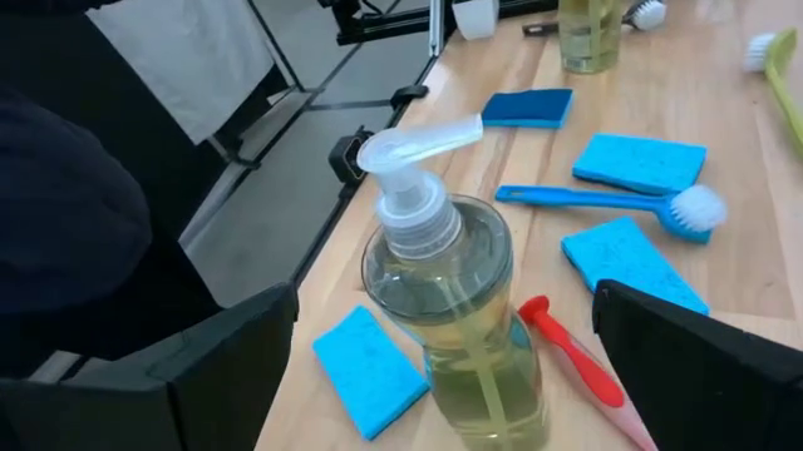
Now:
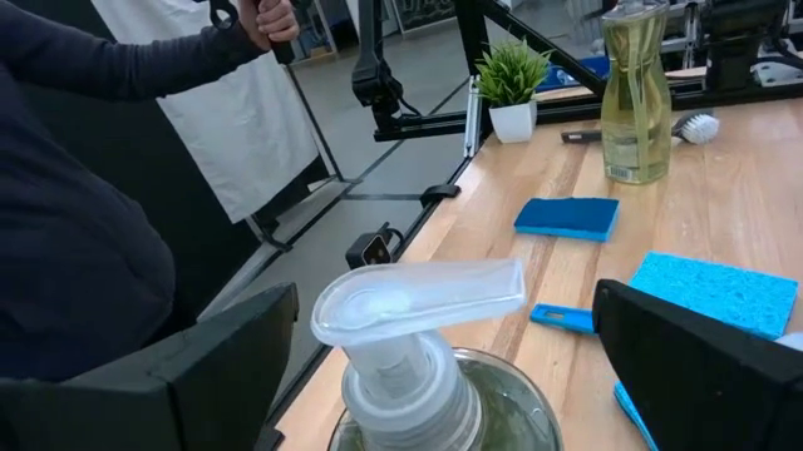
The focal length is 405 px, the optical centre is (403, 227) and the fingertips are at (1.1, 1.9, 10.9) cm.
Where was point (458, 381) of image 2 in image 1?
[446, 200]
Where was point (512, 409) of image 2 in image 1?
[482, 227]
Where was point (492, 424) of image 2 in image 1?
[469, 232]
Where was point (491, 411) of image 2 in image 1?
[468, 227]
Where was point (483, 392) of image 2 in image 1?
[462, 216]
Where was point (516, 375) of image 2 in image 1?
[484, 209]
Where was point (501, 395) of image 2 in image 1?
[474, 218]
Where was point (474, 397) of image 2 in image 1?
[456, 213]
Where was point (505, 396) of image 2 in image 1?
[476, 219]
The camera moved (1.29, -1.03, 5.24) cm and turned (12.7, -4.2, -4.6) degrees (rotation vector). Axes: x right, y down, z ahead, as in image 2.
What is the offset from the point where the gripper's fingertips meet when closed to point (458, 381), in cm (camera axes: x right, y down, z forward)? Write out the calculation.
Match in image 1: (446, 200)
Lens distortion: small
With the camera's turn undone = (446, 200) rotated by (-12.7, 4.2, 4.6) degrees = (475, 295)
Shift in y = 295 - 381 = -86 px
Pixels from centre = 295 - 227 = 68 px
Depth = (focal length * move down - pixels from centre * move ahead) / shift = (405 * (-1.03) - 68 * 5.24) / (-86) = (-417.15 - 356.32) / (-86) = -773.47 / (-86) = 9.0 cm
Right of the camera = (x - centre x) * depth / focal length = (458 - 403) * 9.0 / 405 = 1.2 cm
Down from the camera = (y - centre y) * depth / focal length = (381 - 227) * 9.0 / 405 = 3.4 cm
Offset = (right, down, depth) - fingertips = (1.2, 3.4, 9.0) - (1.1, 1.9, 10.9) = (0.1, 1.5, -1.9) cm
Is that point where the fingertips would close? yes
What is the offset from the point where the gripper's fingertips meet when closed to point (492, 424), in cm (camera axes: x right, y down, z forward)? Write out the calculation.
Match in image 1: (469, 232)
Lens distortion: small
With the camera's turn undone = (469, 232) rotated by (-12.7, 4.2, 4.6) degrees = (498, 331)
Shift in y = 331 - 424 = -93 px
Pixels from centre = 331 - 227 = 104 px
Depth = (focal length * move down - pixels from centre * move ahead) / shift = (405 * (-1.03) - 104 * 5.24) / (-93) = (-417.15 - 544.96) / (-93) = -962.11 / (-93) = 10.3 cm
Right of the camera = (x - centre x) * depth / focal length = (492 - 403) * 10.3 / 405 = 2.3 cm
Down from the camera = (y - centre y) * depth / focal length = (424 - 227) * 10.3 / 405 = 5.0 cm
Offset = (right, down, depth) - fingertips = (2.3, 5.0, 10.3) - (1.1, 1.9, 10.9) = (1.2, 3.1, -0.6) cm
Is that point where the fingertips would close? no
